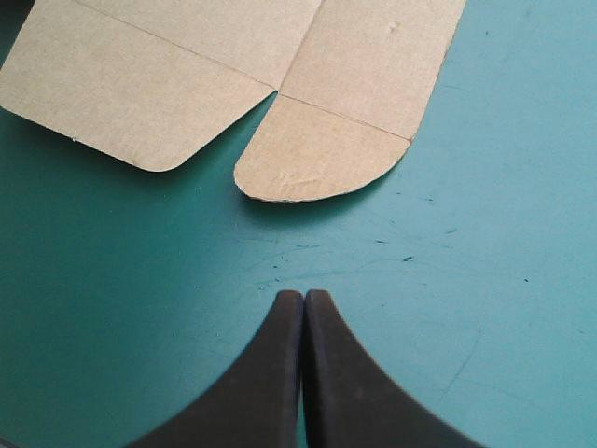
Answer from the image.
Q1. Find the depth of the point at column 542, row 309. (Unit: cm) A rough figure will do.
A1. Roughly 24 cm.

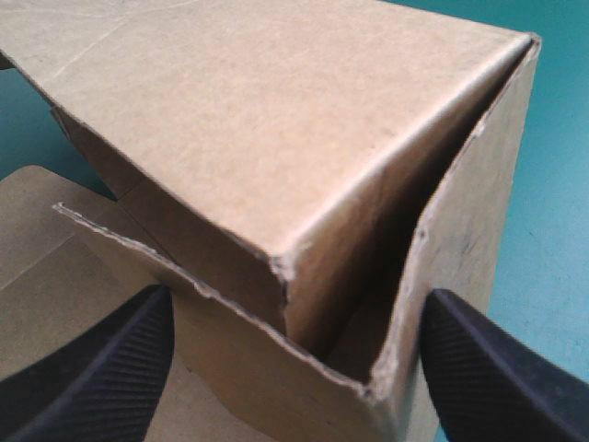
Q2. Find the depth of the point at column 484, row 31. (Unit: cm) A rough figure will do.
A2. Roughly 13 cm.

